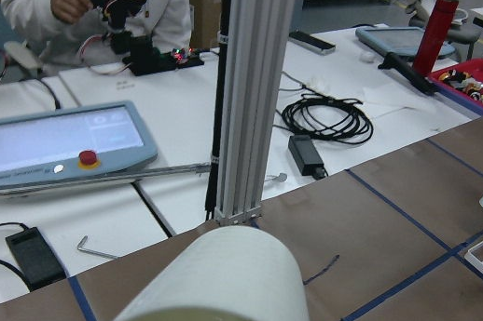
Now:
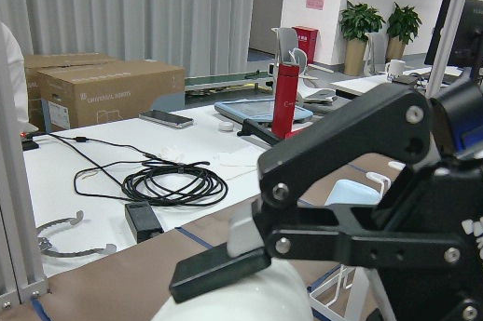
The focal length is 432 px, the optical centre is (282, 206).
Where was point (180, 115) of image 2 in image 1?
[323, 40]
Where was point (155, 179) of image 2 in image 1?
[310, 111]
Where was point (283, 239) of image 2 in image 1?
moved
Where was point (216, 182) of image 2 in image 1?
[364, 122]
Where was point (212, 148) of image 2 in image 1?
[355, 81]
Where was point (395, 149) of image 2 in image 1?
moved
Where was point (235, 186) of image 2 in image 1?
[379, 127]
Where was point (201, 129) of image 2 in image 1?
[343, 58]
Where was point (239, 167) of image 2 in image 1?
[381, 105]
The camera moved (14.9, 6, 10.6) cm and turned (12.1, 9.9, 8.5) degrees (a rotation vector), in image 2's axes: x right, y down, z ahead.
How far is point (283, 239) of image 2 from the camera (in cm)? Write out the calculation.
Same point in image 1: it moved, so can't triangulate
Estimated depth ≈ 14.6 cm
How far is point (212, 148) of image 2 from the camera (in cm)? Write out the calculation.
Same point in image 1: (355, 81)
Lens distortion: small
Corrected for the turn = (355, 81) rotated by (-12.1, -9.9, -8.5) degrees = (267, 173)
Shift in x = 267 - 212 = 55 px
Pixels from centre = 267 - 282 = -15 px
Depth = (focal length × move right - pixels from centre × move ahead) / shift = (432 × 14.9 - (-15) × 10.6) / 55 = (6436.8 - (-159)) / 55 = 6595.8 / 55 = 119.9 cm
